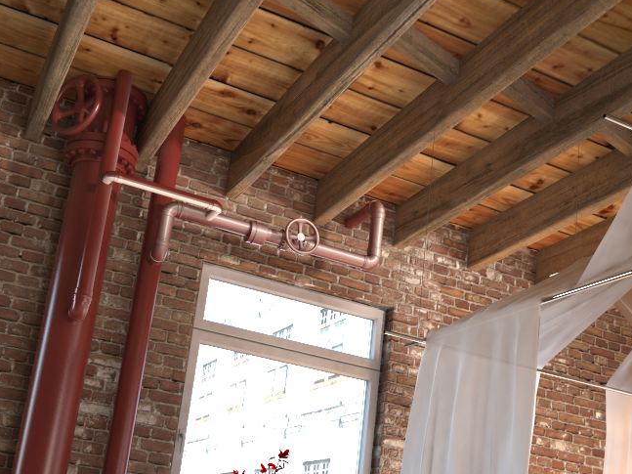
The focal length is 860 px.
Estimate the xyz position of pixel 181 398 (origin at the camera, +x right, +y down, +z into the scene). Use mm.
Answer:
(-738, 883, 4653)

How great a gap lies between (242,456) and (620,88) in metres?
2.73

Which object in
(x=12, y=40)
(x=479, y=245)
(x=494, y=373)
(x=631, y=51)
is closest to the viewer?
(x=494, y=373)

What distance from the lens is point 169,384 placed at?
15.2 feet

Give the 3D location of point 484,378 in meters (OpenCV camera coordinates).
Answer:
(0.68, 0.57, 3.43)

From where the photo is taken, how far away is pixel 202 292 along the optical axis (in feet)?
16.3

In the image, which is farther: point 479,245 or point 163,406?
point 479,245

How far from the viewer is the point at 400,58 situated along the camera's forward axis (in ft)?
14.1

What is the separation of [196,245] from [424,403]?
1.84 m

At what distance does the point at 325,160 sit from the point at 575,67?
157 cm

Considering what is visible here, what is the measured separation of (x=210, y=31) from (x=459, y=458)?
2142mm

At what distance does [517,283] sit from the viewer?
599 centimetres

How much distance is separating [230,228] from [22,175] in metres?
1.14

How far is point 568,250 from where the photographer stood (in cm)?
586

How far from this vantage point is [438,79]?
14.5ft

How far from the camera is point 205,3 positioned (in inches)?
159

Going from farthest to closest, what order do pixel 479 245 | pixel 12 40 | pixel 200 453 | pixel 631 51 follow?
pixel 479 245
pixel 200 453
pixel 12 40
pixel 631 51

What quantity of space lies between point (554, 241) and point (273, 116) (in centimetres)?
237

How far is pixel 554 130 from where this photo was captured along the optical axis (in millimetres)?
4423

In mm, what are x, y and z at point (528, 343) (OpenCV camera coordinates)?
(802, 402, 3243)

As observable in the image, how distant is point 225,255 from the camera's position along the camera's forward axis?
5030 mm

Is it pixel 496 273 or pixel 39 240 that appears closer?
pixel 39 240

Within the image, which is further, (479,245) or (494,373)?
(479,245)
